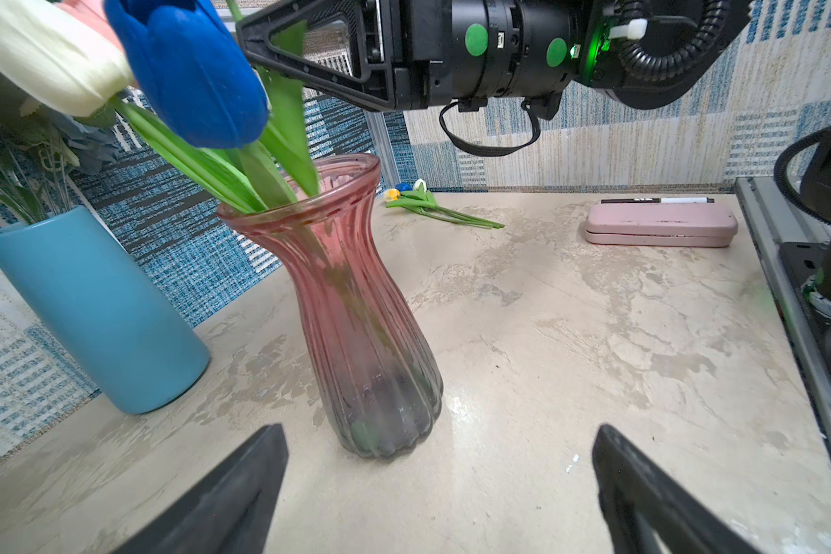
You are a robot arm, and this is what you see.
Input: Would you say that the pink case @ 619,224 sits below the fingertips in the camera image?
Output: No.
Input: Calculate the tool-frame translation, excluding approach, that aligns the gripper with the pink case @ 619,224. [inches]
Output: The in-plane displacement from the gripper axis to the pink case @ 619,224 amounts to 10.2 in to the right and 2.6 in down.
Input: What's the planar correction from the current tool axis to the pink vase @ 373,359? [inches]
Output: In the gripper frame, pointing the fingers straight at the pink vase @ 373,359 calls for a shift of 1.7 in to the left and 2.9 in down.
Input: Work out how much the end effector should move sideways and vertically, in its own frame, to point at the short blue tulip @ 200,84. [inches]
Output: In the gripper's own frame, pointing the fingers straight at the short blue tulip @ 200,84 calls for a shift of 2.7 in to the left and 3.5 in up.
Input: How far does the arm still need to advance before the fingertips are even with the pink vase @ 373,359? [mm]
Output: 113 mm or so.
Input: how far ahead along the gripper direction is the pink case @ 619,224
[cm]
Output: 34.8 cm along the approach axis.
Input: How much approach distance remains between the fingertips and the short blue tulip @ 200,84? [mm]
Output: 45 mm from the fingertips.
